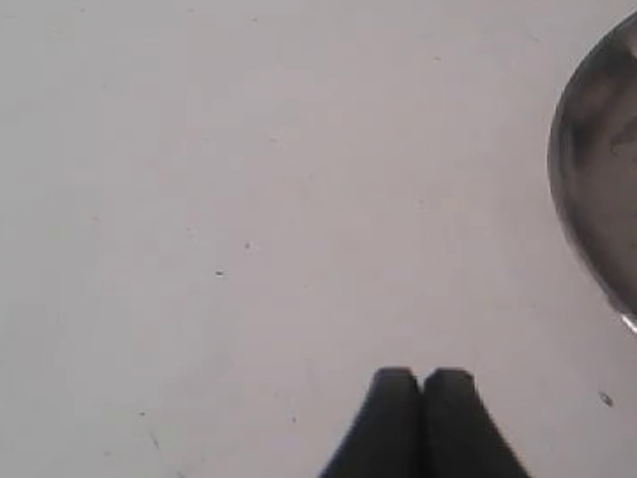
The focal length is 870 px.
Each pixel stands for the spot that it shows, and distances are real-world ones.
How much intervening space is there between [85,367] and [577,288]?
16.7 centimetres

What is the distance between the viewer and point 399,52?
403 millimetres

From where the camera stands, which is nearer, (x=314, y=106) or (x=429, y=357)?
(x=429, y=357)

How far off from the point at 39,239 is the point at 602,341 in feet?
0.727

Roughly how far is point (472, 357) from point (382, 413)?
0.580ft

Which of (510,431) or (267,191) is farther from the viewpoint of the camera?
(267,191)

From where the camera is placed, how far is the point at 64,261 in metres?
0.347

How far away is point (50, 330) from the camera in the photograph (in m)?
0.322

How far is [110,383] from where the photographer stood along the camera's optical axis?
29.9cm

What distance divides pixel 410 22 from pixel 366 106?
69 millimetres

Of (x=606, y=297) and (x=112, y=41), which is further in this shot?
(x=112, y=41)

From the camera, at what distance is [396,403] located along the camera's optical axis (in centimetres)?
10.3

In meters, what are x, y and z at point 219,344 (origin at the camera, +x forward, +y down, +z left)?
(0.299, 0.035, 0.033)

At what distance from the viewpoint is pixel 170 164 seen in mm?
377

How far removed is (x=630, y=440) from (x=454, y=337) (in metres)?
0.064

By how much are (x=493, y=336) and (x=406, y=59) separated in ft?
0.549

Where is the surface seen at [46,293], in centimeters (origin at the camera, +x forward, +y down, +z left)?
(33.6, 2.0, 9.9)

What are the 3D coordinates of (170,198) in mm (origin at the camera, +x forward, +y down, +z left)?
(360, -17, 60)

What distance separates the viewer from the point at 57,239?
357 millimetres

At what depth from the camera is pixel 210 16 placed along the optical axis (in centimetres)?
46.4

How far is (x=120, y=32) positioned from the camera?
470mm
